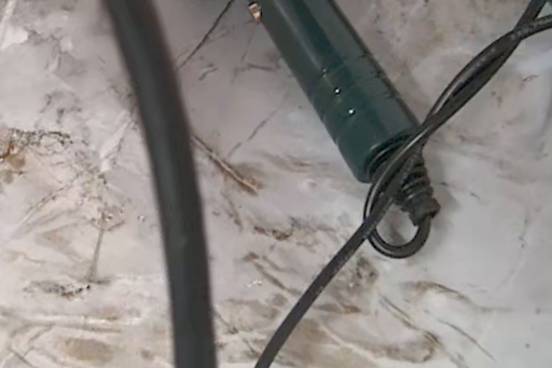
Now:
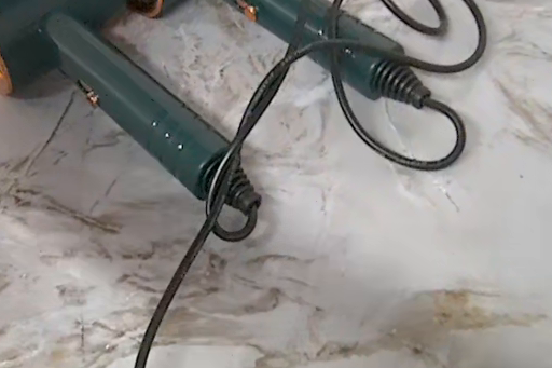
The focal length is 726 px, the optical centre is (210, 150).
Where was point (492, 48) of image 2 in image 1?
out of view
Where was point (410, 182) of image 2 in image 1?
out of view
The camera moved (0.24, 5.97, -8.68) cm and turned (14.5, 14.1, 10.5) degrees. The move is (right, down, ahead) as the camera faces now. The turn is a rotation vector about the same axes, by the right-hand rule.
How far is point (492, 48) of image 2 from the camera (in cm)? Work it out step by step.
In image 1: out of view, so can't triangulate
Depth ≈ 43.3 cm
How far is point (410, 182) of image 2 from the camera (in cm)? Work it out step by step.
In image 1: out of view, so can't triangulate
Depth ≈ 37.7 cm
